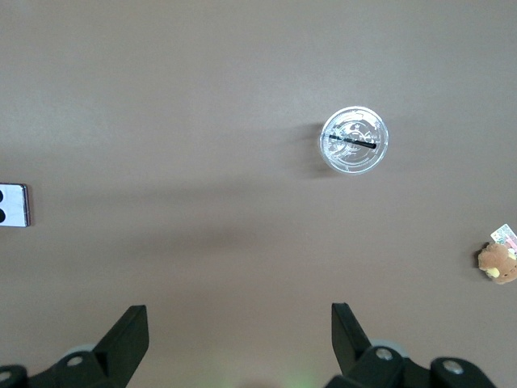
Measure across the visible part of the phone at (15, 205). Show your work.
Real size ≈ 8.8 cm
Edges: (15, 183), (15, 226)
Size in pixels = 226 - 183 = 43 px
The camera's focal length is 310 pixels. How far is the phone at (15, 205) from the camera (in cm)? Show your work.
Depth = focal length · real size / size in pixels = 310 · 8.8 / 43 = 63.4 cm
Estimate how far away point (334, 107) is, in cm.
57.4
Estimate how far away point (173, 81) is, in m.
0.57
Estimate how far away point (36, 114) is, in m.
0.59
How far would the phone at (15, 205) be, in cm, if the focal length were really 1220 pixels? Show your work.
Depth = focal length · real size / size in pixels = 1220 · 8.8 / 43 = 249.7 cm
